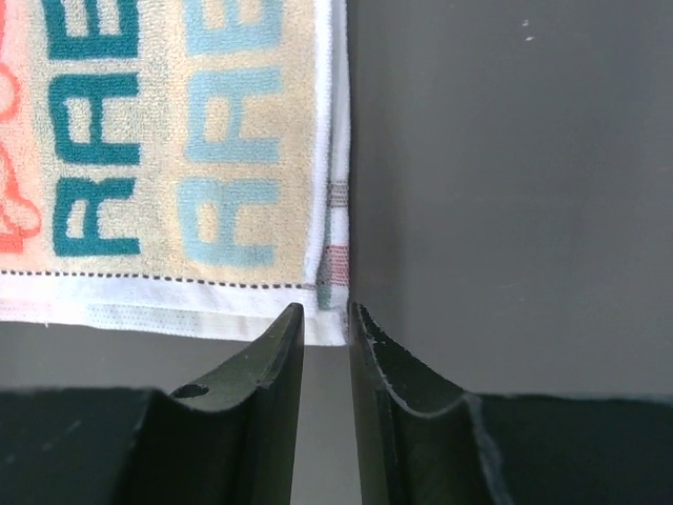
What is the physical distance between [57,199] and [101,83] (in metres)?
0.054

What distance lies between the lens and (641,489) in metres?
0.030

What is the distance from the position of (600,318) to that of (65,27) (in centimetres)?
23.9

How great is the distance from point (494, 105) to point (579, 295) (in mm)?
76

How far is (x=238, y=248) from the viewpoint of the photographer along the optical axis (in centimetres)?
16.9

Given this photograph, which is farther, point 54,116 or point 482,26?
point 54,116

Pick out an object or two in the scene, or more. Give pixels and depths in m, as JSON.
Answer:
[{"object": "towel", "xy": [168, 158], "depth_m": 0.169}]

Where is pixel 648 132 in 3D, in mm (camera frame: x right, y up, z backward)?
(107, 42, -139)

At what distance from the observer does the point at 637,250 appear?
5.73 inches

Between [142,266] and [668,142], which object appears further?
[142,266]

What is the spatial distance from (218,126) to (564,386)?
170 mm

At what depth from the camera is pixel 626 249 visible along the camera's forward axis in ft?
0.480

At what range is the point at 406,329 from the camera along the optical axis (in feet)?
0.544

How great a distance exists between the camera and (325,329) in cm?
16.9

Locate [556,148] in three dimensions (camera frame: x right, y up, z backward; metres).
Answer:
(0.079, 0.038, -0.146)

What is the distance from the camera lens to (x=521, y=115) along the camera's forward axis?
0.480ft

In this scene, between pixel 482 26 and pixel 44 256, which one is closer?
pixel 482 26

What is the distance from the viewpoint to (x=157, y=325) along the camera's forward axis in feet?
0.607
